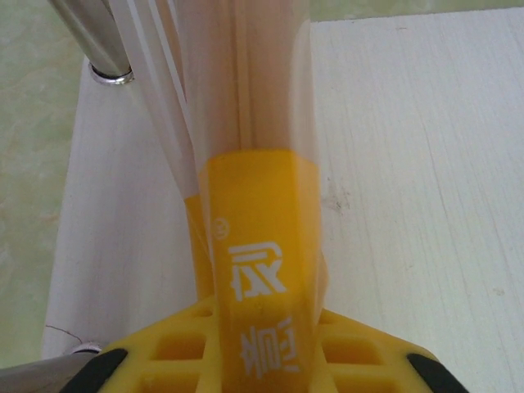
Sweeping a ruler's edge top-to-bottom across the picture, which object does it meet first, the yellow pack near (254, 246) or the metal leg near (90, 41)?
Answer:
the metal leg
Would `dist(the metal leg near (90, 41)) > dist(the yellow pack near (254, 246))` evaluate to true, with dist measured from the camera?
Answer:
yes
If the yellow pack near (254, 246) tows the metal leg near (90, 41) behind it, which way is the pair heading in the image, left or right?
Answer:
right
If the image were flipped only top to bottom, which side of the metal leg near (90, 41) would the yellow pack near (254, 246) be on, left or right?
Answer:
right
